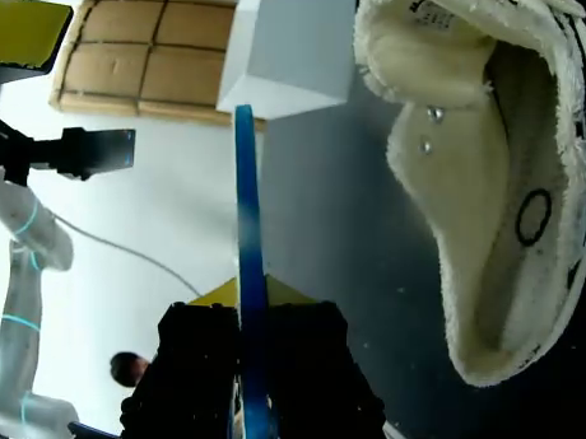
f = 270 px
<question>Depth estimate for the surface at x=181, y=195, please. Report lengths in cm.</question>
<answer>Approx. 141.6 cm</answer>
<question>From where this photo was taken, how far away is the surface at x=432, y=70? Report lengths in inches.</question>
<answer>Approx. 3.6 in</answer>
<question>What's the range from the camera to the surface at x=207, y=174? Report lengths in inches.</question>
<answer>Approx. 57.0 in</answer>
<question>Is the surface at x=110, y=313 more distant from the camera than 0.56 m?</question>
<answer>Yep</answer>
